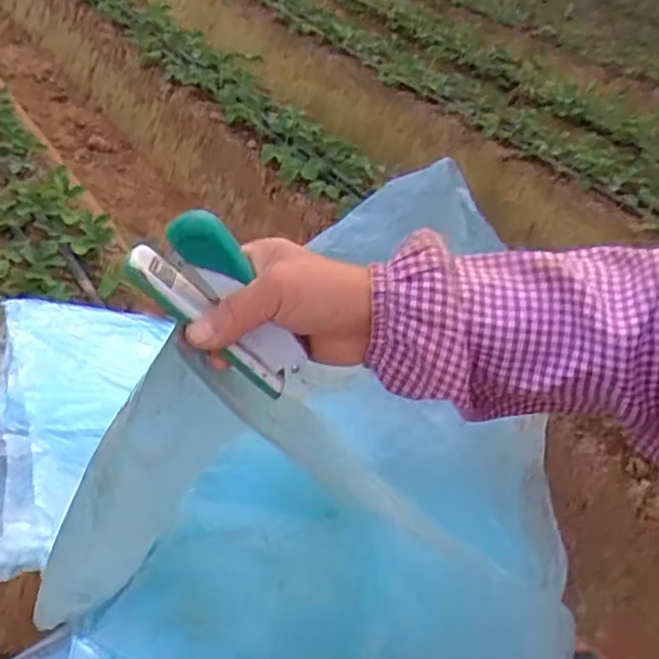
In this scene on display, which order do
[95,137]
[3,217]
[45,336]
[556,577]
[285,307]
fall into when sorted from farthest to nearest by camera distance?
[95,137]
[3,217]
[45,336]
[556,577]
[285,307]

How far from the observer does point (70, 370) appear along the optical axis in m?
1.10

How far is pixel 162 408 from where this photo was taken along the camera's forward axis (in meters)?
0.49

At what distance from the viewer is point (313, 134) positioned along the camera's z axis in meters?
2.22

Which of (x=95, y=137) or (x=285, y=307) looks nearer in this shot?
(x=285, y=307)

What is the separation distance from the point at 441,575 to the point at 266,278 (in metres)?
0.55

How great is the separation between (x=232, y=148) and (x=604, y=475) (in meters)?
1.51

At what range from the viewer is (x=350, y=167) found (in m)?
2.01

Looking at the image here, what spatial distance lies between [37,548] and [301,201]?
1.31 metres

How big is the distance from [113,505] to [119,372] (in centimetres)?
56.0

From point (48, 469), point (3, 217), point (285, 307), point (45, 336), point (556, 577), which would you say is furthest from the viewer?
point (3, 217)

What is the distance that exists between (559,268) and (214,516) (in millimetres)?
653

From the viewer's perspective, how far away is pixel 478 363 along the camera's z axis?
16.20 inches

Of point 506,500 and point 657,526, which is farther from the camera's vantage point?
point 657,526

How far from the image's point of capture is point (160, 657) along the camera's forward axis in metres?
0.82

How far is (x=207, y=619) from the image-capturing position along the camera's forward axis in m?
0.85

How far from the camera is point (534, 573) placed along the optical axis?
775 millimetres

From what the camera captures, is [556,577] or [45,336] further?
[45,336]

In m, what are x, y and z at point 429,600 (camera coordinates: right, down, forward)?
(0.118, 0.318, 0.805)

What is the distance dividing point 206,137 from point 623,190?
4.759ft

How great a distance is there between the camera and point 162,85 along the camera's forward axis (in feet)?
8.24

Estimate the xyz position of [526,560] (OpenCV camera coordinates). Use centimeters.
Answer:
(22.3, 26.3, 78.1)

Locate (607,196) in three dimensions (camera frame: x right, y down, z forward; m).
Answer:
(0.949, -0.453, 2.344)
